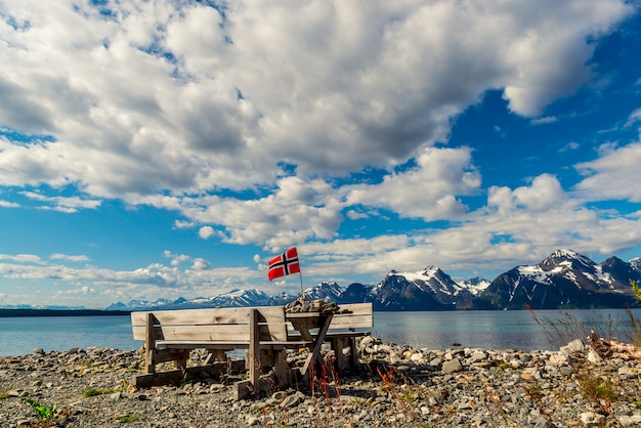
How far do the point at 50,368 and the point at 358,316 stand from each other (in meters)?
11.8

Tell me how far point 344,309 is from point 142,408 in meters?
5.28

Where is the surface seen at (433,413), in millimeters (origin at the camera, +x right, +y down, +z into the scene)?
(1944, 3421, 7039)

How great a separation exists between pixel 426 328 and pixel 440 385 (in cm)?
6181

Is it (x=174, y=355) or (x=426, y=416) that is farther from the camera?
(x=174, y=355)

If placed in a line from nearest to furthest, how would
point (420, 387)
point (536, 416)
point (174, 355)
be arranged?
1. point (536, 416)
2. point (420, 387)
3. point (174, 355)

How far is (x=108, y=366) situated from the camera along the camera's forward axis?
1458 cm

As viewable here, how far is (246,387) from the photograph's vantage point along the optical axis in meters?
8.49

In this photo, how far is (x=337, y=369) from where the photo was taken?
35.5 ft

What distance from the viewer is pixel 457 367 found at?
11.0 meters

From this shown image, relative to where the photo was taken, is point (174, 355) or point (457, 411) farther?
point (174, 355)

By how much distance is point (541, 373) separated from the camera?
9.99 m

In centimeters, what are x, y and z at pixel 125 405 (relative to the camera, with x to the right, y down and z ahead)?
(-397, 391, 834)

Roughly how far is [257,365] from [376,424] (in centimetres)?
297

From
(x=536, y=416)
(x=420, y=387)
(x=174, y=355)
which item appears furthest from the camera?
(x=174, y=355)

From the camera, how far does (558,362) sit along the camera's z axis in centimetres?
1091

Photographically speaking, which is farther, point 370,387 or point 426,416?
point 370,387

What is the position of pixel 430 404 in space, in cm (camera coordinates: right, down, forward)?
(191, 332, 712)

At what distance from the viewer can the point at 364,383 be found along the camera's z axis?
32.1 feet

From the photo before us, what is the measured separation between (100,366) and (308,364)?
378 inches

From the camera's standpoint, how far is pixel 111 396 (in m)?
9.07

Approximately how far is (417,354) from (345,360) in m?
3.96

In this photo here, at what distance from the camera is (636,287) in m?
3.66
